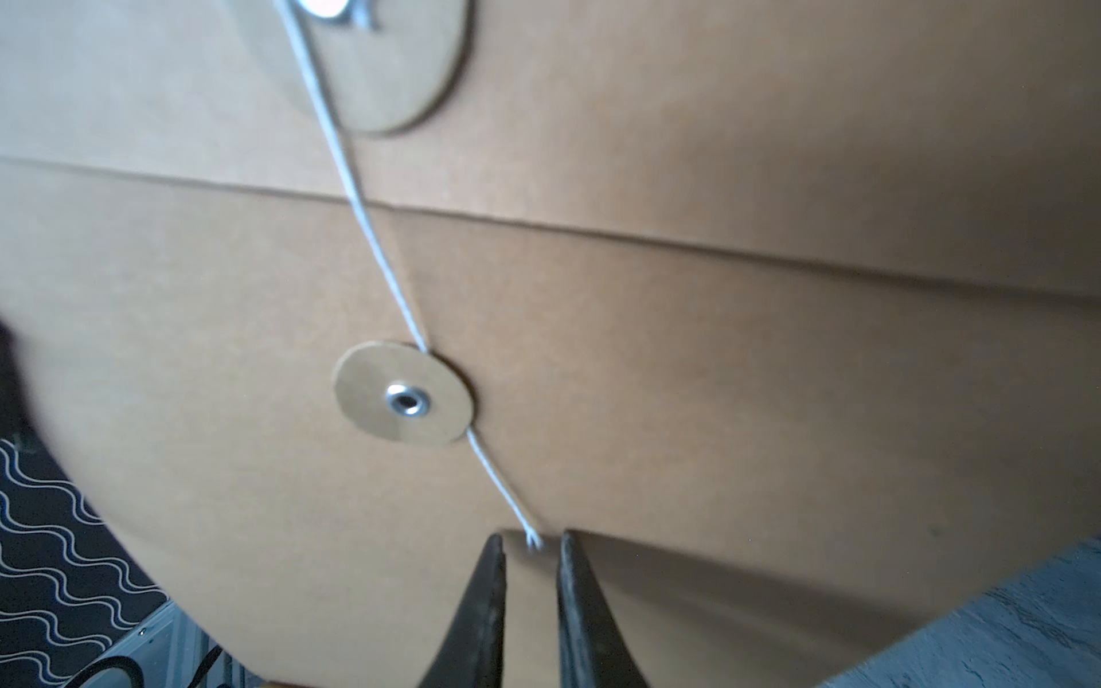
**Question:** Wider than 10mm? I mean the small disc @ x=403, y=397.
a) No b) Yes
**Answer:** b

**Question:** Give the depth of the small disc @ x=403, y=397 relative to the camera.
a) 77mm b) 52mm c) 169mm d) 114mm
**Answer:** a

